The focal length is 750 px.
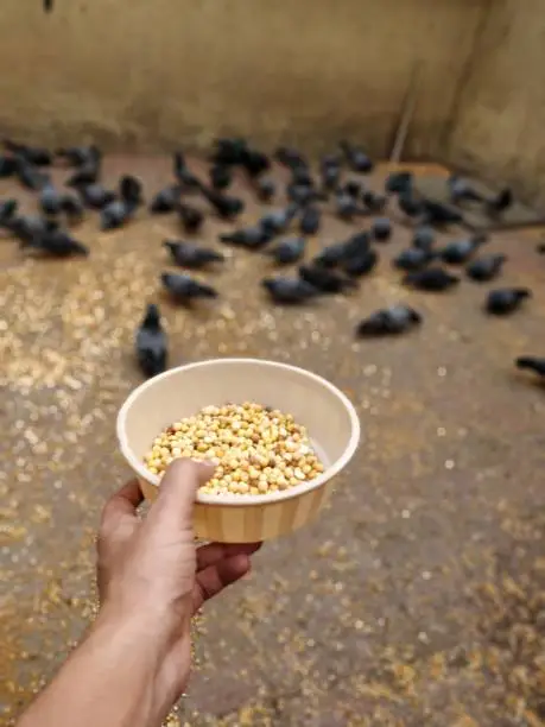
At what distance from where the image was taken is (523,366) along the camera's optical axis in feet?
8.91

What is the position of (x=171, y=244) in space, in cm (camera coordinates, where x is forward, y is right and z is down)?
(318, -43, -51)

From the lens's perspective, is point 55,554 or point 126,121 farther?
point 126,121

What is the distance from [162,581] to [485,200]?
12.5ft

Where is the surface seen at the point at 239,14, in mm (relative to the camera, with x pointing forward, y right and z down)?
(4340, -193, -2024)

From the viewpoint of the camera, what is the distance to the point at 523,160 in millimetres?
4465

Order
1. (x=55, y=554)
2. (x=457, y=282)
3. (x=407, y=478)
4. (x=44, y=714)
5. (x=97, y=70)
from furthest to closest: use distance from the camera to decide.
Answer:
(x=97, y=70), (x=457, y=282), (x=407, y=478), (x=55, y=554), (x=44, y=714)

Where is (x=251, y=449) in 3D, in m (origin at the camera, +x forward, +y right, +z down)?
(1.34, -0.04, 0.15)

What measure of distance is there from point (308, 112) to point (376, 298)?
83.0 inches

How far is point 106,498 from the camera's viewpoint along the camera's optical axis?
6.48 ft

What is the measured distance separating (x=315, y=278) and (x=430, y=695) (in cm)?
187

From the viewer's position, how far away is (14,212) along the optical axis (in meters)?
3.47

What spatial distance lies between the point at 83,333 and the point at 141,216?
1172 mm

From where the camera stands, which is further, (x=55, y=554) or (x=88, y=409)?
(x=88, y=409)

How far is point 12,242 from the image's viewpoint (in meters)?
3.28

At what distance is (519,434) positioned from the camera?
2.42 metres

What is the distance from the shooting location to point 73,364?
99.2 inches

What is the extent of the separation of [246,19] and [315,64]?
52cm

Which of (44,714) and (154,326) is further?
(154,326)

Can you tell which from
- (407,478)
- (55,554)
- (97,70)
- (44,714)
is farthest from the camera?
(97,70)

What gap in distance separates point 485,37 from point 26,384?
385 cm

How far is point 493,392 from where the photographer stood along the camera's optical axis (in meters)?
2.63

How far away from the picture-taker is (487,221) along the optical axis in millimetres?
4113
